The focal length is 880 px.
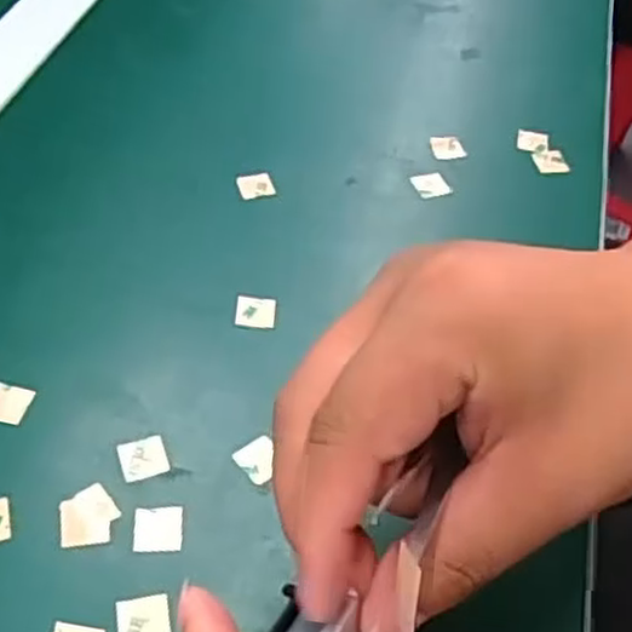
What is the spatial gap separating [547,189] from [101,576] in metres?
0.27

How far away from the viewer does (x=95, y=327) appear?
0.35 m

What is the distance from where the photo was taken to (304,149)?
16.94 inches

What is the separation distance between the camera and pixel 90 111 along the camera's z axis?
445 mm

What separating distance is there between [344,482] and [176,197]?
22.9cm

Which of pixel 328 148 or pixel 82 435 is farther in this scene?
pixel 328 148

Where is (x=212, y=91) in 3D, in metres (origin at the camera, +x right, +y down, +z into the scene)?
(-0.054, -0.118, 0.454)

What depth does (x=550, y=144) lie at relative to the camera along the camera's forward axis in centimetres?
44.8

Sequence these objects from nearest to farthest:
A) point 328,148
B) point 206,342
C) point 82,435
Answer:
point 82,435, point 206,342, point 328,148

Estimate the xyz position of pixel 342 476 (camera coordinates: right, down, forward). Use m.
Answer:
(0.006, 0.036, 0.207)

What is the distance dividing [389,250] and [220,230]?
0.247 ft

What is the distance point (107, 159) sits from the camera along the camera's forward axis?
42.1 cm

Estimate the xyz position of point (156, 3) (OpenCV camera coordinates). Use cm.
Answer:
(-9.4, -18.5, 50.8)

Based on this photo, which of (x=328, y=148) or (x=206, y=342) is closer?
(x=206, y=342)

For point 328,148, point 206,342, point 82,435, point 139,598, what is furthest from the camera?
point 328,148

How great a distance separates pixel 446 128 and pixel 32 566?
0.29 meters

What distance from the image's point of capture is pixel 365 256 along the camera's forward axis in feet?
1.27

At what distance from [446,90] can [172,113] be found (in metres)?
0.15

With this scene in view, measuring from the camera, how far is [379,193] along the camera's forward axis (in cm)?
41.7

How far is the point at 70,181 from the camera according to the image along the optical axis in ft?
1.34

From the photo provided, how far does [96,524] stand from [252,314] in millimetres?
105

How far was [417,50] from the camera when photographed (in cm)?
50.2
